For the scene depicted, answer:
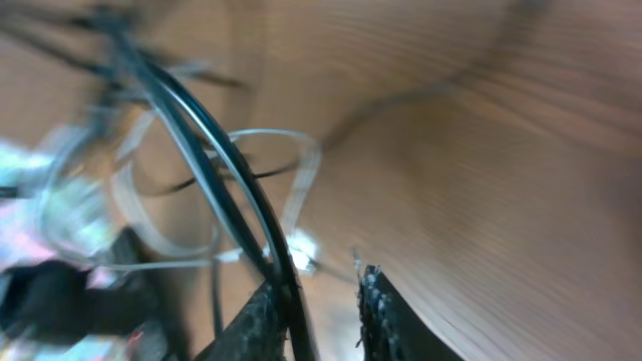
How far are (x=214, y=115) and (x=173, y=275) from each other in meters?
0.276

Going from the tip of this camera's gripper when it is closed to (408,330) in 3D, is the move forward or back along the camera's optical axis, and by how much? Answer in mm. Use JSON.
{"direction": "back", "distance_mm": 36}

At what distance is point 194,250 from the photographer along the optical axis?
0.461m

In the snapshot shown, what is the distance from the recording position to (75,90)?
76.2 centimetres

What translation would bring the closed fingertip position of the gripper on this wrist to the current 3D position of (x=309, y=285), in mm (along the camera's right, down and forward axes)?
(-8, 70, 226)

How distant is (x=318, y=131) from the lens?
0.397 metres

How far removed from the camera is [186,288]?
0.438 m

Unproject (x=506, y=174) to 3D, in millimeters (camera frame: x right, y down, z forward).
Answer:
(145, -3, 250)

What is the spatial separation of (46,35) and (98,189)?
352mm

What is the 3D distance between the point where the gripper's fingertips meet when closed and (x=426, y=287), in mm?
187

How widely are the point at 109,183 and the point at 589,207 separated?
0.879 metres

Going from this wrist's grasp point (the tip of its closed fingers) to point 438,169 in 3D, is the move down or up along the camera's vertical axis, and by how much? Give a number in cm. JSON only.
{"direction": "up", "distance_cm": 4.2}

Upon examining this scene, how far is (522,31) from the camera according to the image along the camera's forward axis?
0.938 feet

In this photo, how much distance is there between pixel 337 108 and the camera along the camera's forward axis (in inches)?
15.43

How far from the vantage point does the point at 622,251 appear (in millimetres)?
194

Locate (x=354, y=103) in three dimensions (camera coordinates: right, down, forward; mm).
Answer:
(43, -87, 378)

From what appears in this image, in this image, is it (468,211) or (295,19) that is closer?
(468,211)

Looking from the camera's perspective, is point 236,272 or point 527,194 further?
point 236,272

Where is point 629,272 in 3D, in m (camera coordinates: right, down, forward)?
(0.182, 0.055, 0.189)

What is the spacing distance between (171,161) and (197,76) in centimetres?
20.4

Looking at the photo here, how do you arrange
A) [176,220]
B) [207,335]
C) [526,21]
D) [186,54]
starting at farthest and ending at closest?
1. [186,54]
2. [176,220]
3. [207,335]
4. [526,21]

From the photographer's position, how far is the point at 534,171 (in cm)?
23.8

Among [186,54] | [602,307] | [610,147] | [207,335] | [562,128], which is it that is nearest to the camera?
[602,307]

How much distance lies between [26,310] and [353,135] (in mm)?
387

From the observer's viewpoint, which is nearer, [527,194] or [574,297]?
[574,297]

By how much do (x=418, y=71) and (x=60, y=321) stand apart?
470 millimetres

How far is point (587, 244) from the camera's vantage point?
0.673 ft
